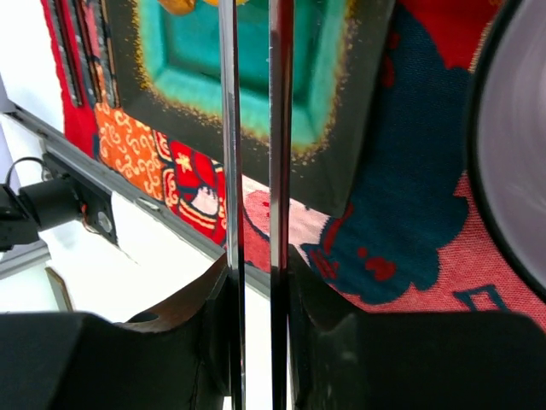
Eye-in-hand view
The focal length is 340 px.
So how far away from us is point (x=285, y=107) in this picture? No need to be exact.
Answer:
~0.10 m.
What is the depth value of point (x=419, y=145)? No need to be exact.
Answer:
~0.15 m.
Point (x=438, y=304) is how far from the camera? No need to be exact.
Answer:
~0.17 m.
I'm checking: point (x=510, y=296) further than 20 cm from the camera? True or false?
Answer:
False.
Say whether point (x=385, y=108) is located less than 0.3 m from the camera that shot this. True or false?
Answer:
True.
